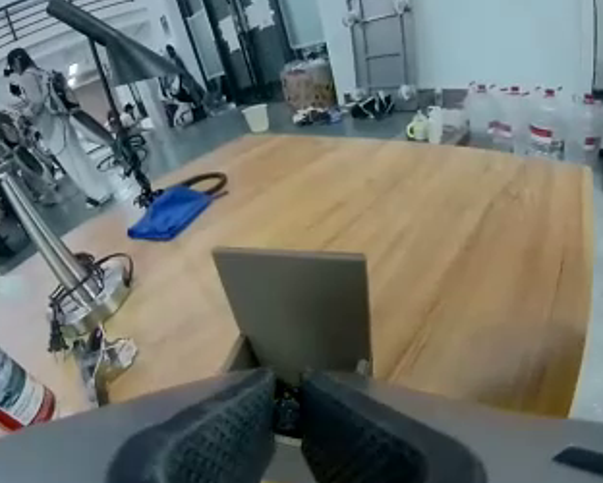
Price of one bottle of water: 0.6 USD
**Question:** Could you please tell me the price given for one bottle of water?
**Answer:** 0.6 USD

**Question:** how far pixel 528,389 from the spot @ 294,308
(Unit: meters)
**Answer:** 0.210 meters.

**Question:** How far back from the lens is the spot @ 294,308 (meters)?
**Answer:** 0.149 meters.

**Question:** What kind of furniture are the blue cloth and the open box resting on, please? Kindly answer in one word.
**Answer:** Table

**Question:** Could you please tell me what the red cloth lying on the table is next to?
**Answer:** The cloth is blue, not red; it's beside a black cable or strap.

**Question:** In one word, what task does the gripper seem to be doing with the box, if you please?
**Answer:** Unclear

